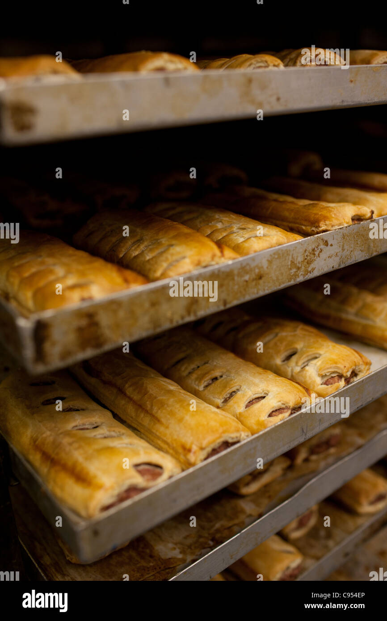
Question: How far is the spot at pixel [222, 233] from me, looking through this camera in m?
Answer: Around 0.530 m.

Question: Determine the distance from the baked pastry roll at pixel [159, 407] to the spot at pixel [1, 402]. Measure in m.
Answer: Around 0.121 m.

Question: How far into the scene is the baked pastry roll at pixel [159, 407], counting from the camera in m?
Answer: Around 0.516 m.

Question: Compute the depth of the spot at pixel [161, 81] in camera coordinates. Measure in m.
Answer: Around 0.407 m.

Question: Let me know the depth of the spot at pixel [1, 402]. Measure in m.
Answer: Around 0.530 m.

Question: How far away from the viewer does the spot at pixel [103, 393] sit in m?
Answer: Around 0.550 m.

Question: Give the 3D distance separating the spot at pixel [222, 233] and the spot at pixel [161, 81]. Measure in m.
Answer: Around 0.150 m.

